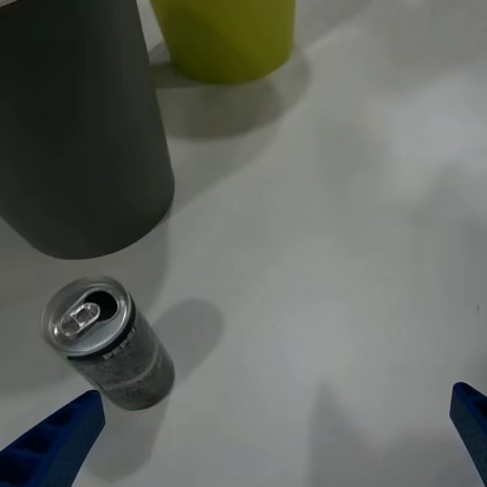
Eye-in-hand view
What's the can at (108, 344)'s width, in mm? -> 50 mm
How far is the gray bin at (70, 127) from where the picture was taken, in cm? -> Roughly 29.9 cm.
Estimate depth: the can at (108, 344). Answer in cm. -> It's roughly 26.0 cm from the lens.
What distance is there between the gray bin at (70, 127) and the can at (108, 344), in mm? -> Straight line: 145 mm.
